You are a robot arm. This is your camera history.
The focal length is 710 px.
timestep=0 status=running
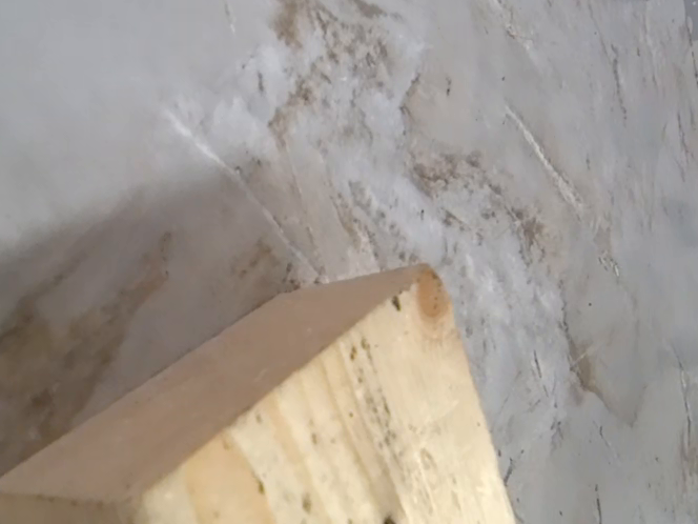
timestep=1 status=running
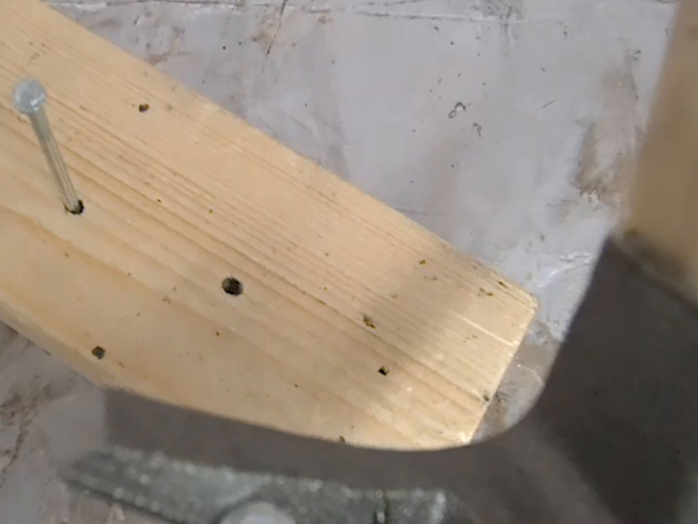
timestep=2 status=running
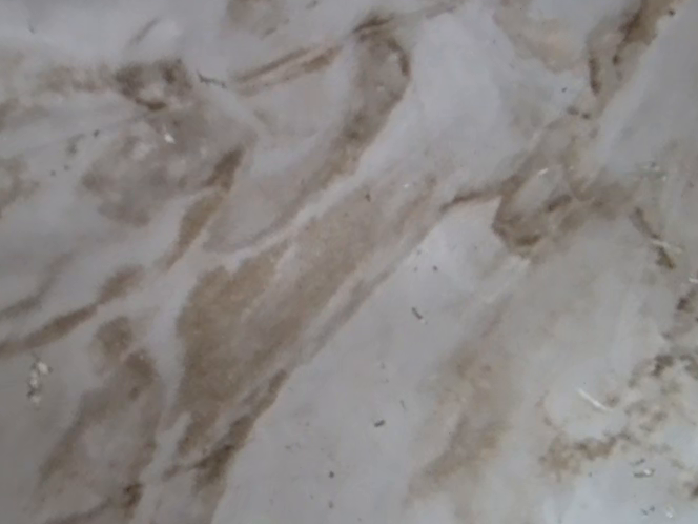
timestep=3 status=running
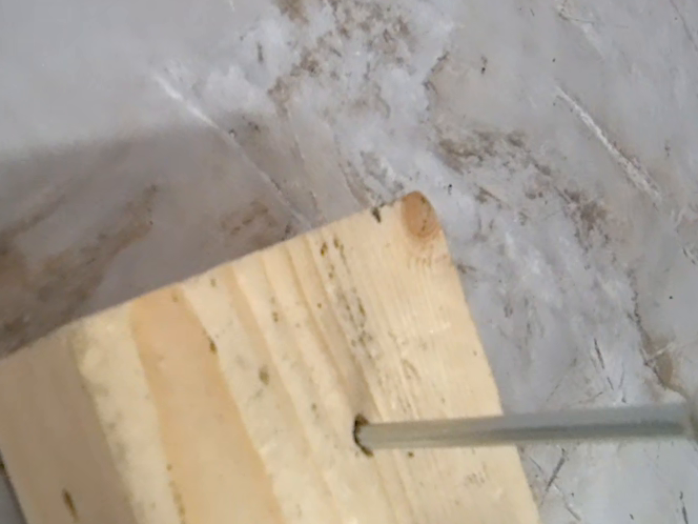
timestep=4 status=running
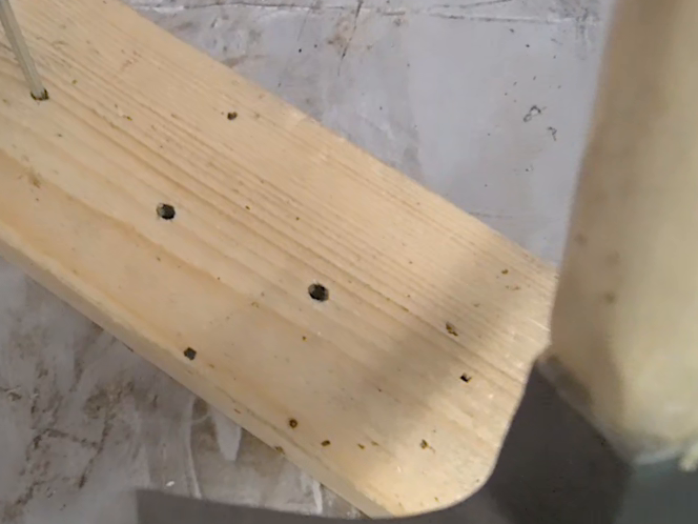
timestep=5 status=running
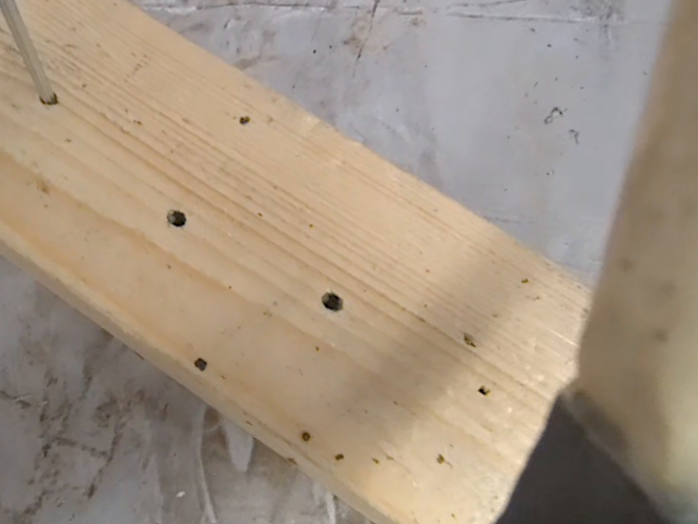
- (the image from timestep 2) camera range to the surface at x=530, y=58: 4.8 in
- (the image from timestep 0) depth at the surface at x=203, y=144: 5.5 in
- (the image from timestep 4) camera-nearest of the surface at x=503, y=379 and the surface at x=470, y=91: The surface at x=503, y=379
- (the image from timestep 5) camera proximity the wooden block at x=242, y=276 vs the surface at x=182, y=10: The wooden block at x=242, y=276
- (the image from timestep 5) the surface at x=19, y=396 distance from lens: 8.2 in
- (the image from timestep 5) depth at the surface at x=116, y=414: 8.2 in
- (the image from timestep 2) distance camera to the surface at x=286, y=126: 4.4 in
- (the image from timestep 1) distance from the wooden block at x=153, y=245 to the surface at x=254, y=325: 1.3 in
